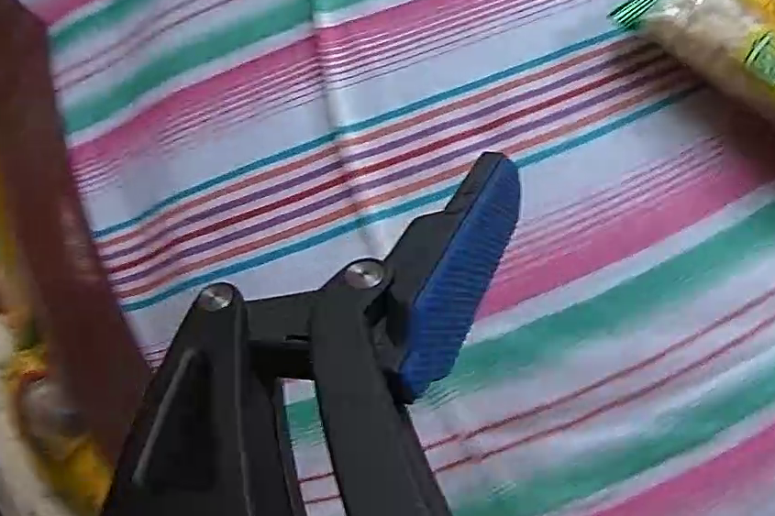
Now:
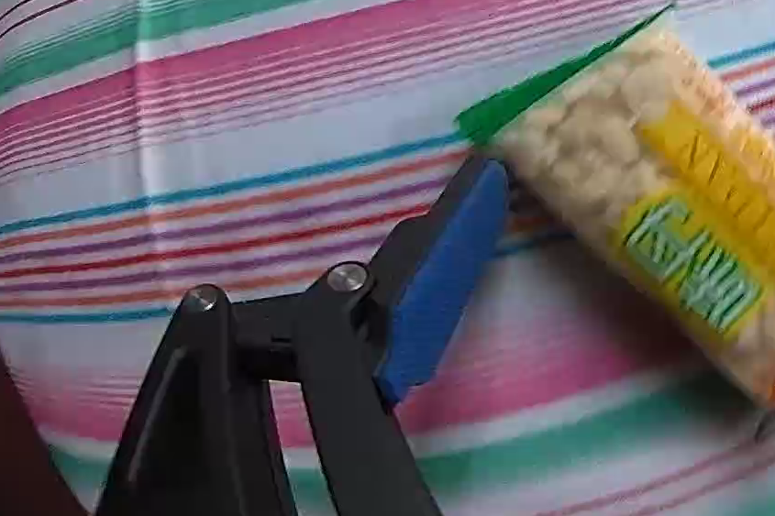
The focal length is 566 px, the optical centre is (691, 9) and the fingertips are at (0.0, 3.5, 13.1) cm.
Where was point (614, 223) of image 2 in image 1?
[734, 54]
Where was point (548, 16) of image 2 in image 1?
out of view
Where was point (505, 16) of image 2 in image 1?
out of view
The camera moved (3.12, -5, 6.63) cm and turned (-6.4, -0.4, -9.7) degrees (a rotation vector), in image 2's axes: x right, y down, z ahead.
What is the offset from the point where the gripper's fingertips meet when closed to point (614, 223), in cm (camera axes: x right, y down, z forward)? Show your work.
In image 1: (734, 54)
Lens distortion: small
Corrected for the turn = (734, 54) rotated by (6.4, 0.4, 9.7) degrees = (735, -2)
Parallax in y = -2 − 223 = -225 px
Pixels from centre = -2 − 9 = -11 px
Depth = (focal length × move down − pixels from centre × move ahead) / parallax = (566 × (-5) − (-11) × 6.63) / (-225) = (-2830 − (-72.93)) / (-225) = -2757.07 / (-225) = 12.3 cm
Right of the camera ≈ -1.8 cm
Down from the camera ≈ 4.9 cm
From the fingertips = (right, down, depth) − fingertips = (-1.8, 4.9, 12.3) − (0.0, 3.5, 13.1) = (-1.8, 1.4, -0.8) cm
Is that point where the fingertips would close? maybe
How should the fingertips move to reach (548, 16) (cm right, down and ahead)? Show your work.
In image 1: out of view, so can't triangulate
Depth ≈ 14.8 cm
Right of the camera = (x − centre x) × depth / focal length = (548 − 691) × 14.8 / 566 = -3.7 cm
Down from the camera = (y − centre y) × depth / focal length = (16 − 9) × 14.8 / 566 = 0.2 cm
From the fingertips = (right, down, depth) − fingertips = (-3.7, 0.2, 14.8) − (0.0, 3.5, 13.1) = (-3.7, -3.3, 1.7) cm
Is that point where the fingertips would close? no
